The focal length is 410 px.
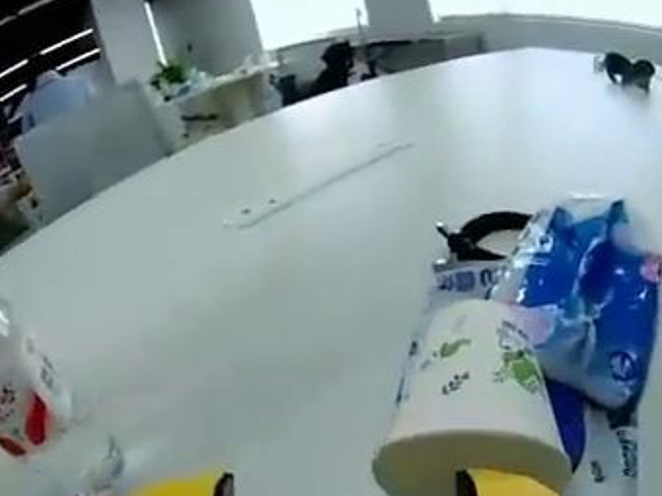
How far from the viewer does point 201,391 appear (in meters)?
0.26

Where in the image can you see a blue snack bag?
(585, 300)

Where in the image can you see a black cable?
[483,232]

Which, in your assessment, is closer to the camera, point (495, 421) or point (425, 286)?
point (495, 421)

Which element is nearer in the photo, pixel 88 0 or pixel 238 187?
pixel 238 187

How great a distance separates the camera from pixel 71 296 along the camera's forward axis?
0.44 metres

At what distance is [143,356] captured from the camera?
30.6 cm

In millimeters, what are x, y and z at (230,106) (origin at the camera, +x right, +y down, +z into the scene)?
(-1048, -1526, 4109)

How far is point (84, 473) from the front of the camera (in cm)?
18.0

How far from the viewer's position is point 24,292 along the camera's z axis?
506 mm

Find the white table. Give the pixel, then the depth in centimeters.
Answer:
(312, 271), 35.8 centimeters

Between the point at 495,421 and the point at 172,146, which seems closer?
the point at 495,421

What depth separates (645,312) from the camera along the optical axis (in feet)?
0.65

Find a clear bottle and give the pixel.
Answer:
[16,388]

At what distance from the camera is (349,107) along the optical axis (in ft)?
3.00

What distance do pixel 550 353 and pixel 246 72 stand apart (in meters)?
3.47

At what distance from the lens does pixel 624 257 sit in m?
0.23

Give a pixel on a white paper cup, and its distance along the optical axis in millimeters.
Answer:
(472, 407), 122 millimeters

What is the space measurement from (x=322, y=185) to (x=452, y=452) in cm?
43.4

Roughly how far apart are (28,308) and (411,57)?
2584 mm

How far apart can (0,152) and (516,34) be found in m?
3.68

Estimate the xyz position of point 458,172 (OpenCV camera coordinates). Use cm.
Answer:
(15.2, -9.4, 47.5)
